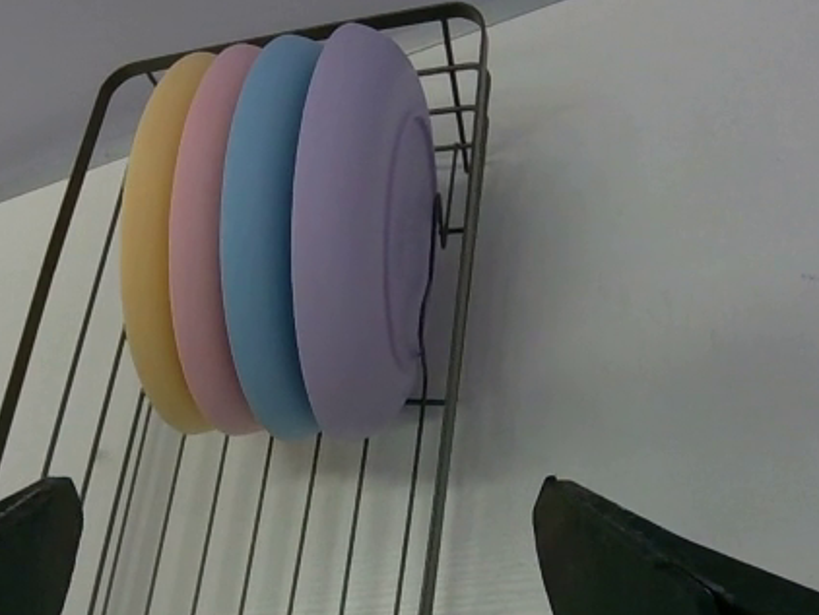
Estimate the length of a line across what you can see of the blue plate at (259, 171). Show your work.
Real size ≈ 16.3 cm
Edge pixels: (267, 427), (271, 43)
Size in pixels = √((271 − 267)² + (427 − 43)²) = 384 px
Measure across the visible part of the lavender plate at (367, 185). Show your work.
Real size ≈ 17.5 cm
Edge pixels: (345, 437), (376, 31)
Size in pixels = √((376 − 345)² + (437 − 31)²) = 407 px
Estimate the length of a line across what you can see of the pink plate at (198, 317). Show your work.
Real size ≈ 15.8 cm
Edge pixels: (214, 63), (214, 423)
Size in pixels = 423 − 63 = 360 px
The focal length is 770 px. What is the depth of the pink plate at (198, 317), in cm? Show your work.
Distance from the camera = focal length × real size / size in pixels = 770 × 15.8 / 360 = 33.8 cm
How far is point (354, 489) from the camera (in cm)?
44.3
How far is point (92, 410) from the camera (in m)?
0.544
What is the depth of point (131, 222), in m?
0.319
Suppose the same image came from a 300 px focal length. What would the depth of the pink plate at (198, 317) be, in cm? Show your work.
Distance from the camera = focal length × real size / size in pixels = 300 × 15.8 / 360 = 13.2 cm
